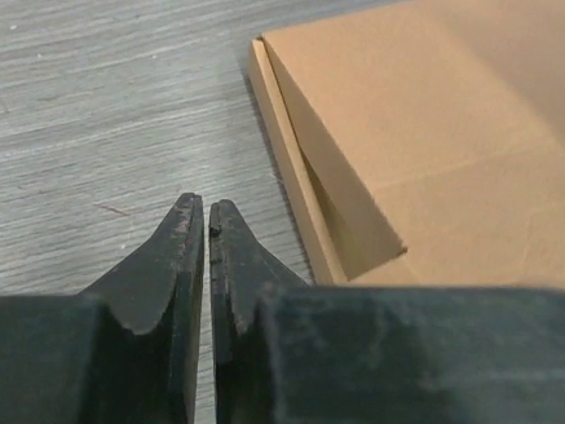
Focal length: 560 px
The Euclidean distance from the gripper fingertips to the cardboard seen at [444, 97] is 11.3 centimeters.
